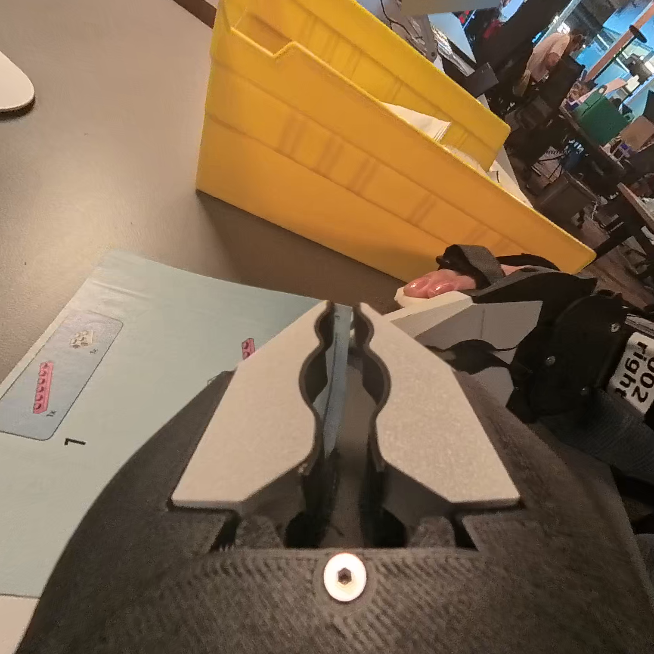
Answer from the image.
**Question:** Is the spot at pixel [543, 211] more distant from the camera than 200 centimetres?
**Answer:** yes

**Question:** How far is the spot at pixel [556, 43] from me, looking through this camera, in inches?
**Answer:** 146.0 inches

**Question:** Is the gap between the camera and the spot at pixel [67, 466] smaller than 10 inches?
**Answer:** yes

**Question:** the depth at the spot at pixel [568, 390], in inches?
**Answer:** 7.4 inches

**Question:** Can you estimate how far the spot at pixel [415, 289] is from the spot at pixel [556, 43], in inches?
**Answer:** 206.3 inches

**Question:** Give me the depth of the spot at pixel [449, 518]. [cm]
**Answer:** 6.0 centimetres

